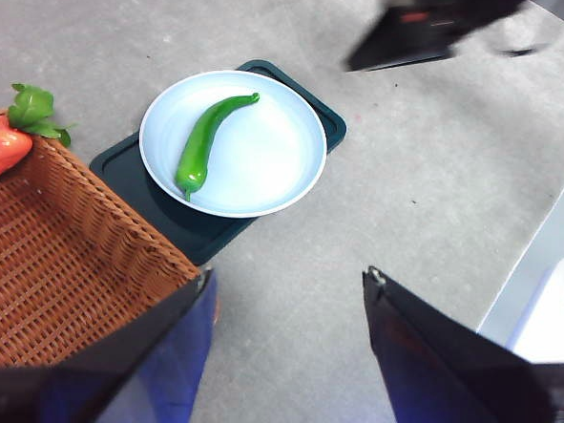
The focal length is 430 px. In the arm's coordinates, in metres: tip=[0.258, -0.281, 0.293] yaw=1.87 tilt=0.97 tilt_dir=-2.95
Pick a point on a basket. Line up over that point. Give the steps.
Basket: pixel (65, 251)
Spot straight below the gripper: (244, 415)
Offset right in the image ≈ -0.169 m
Offset up in the image ≈ 0.127 m
Image right, in the arm's axes = (cos(yaw), sin(yaw)) = (cos(1.87), sin(1.87)) = (-0.295, 0.956)
Image up, in the arm's axes = (-sin(yaw), cos(yaw)) = (-0.956, -0.295)
Move = offset right × image right + offset up × image up = -0.169 × (-0.295, 0.956) + 0.127 × (-0.956, -0.295) = (-0.072, -0.199) m
Target = tip + move = (0.258, -0.281) + (-0.072, -0.199) = (0.186, -0.480) m
Distance to move = √((-0.072)² + (-0.199)²) = 0.212 m
Already lined up (within 0.02 m)? 0.212 ≥ 0.02, so no
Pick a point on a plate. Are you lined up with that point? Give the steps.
Plate: pixel (265, 165)
Spot straight below the gripper: (244, 415)
Offset right in the image ≈ 0.009 m
Offset up in the image ≈ 0.248 m
Image right, in the arm's axes = (cos(yaw), sin(yaw)) = (cos(1.87), sin(1.87)) = (-0.295, 0.956)
Image up, in the arm's axes = (-sin(yaw), cos(yaw)) = (-0.956, -0.295)
Move = offset right × image right + offset up × image up = 0.009 × (-0.295, 0.956) + 0.248 × (-0.956, -0.295) = (-0.240, -0.065) m
Target = tip + move = (0.258, -0.281) + (-0.240, -0.065) = (0.018, -0.346) m
Distance to move = √((-0.240)² + (-0.065)²) = 0.249 m
Lined up (within 0.02 m)? 0.249 ≥ 0.02, so no
